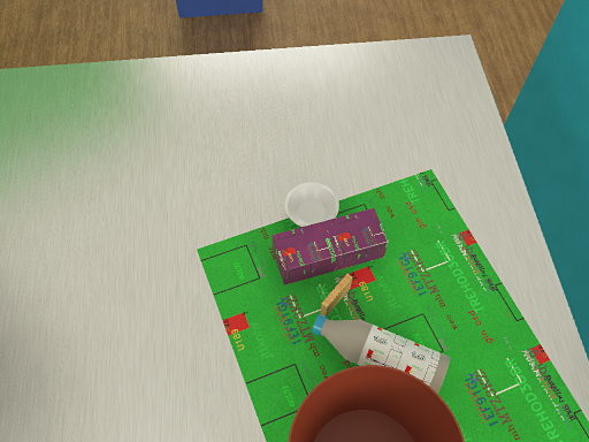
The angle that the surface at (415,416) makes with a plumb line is 14°.
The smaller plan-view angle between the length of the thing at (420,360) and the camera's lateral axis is 24°.
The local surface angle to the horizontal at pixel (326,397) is 78°.
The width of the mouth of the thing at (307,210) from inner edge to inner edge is 8.2 centimeters.
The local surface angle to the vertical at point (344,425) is 90°.
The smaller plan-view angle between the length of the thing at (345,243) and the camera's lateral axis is 17°.
